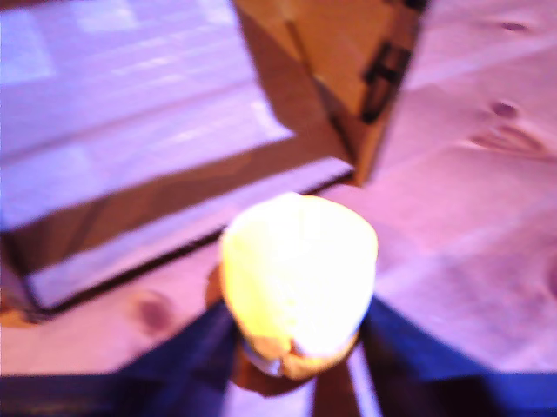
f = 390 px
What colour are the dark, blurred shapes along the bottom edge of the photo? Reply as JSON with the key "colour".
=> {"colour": "dark blue"}
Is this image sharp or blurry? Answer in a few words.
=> Blurry
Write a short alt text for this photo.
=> Bright rounded object near a wooden box
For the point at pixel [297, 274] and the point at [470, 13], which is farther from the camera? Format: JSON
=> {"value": "point at [470, 13]"}
